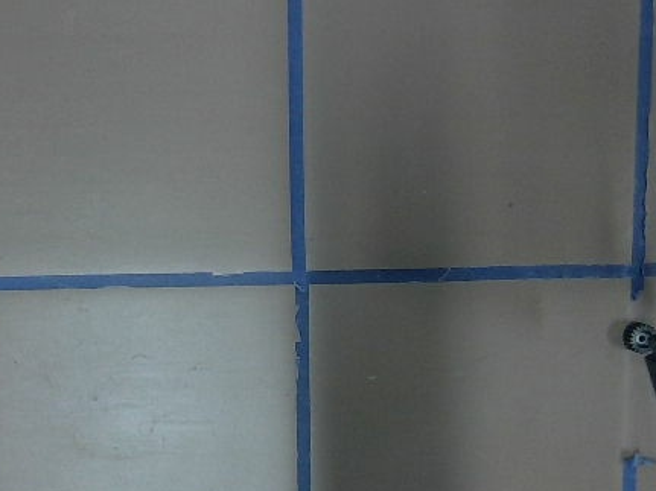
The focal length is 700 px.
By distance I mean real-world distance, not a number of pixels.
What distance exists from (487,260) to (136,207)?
0.830ft

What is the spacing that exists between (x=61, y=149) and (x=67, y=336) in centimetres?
13.3

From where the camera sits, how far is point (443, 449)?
0.516 meters

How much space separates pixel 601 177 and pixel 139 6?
1.129 ft

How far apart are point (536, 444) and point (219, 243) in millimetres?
274

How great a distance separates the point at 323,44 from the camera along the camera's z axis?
497 mm

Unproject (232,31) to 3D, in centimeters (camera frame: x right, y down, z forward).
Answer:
(-6.7, -14.8, 49.2)

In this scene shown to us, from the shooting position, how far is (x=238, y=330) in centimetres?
50.1

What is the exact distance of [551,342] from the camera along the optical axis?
51.9 cm

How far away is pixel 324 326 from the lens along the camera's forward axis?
506mm

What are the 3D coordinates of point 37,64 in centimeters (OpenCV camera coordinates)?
(-20.2, -12.6, 48.3)

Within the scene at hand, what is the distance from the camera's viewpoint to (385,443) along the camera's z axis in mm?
513

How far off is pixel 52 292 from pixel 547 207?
0.357 m

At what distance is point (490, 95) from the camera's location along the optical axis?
0.508 m

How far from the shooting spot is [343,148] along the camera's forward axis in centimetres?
50.2

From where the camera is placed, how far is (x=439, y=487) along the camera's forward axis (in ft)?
1.698

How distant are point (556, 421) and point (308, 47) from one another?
0.323 metres

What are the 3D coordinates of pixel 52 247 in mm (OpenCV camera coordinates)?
(-196, 1, 489)
